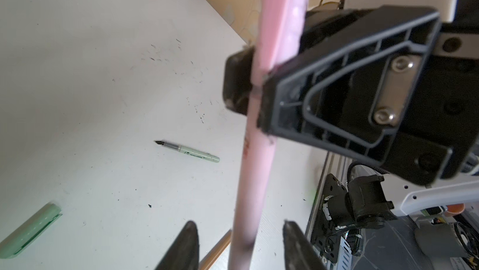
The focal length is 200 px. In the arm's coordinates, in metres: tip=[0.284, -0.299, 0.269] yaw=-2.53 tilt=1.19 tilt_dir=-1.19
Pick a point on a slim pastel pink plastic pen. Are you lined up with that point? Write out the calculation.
Slim pastel pink plastic pen: at (248, 173)
Going straight down, the gripper lands at: (148, 268)
Gap right in the image ≈ -0.018 m (as if seen from straight overhead; perspective puts the point's pixel right of the landing spot)
Gap up in the image ≈ 0.010 m
Image right, in the arm's axes = (cos(yaw), sin(yaw)) = (cos(-2.53), sin(-2.53)) = (-0.819, -0.574)
Image up, in the arm's axes = (-sin(yaw), cos(yaw)) = (0.574, -0.819)
Move = gap right · image right + gap up · image up = -0.018 · (-0.819, -0.574) + 0.010 · (0.574, -0.819) = (0.020, 0.002) m
Goal = tip + move = (0.284, -0.299) + (0.020, 0.002) = (0.304, -0.297) m
Distance to move = √(0.020² + 0.002²) = 0.02010 m
Lined up (within 0.02 m)? 0.02010 ≥ 0.02, so no
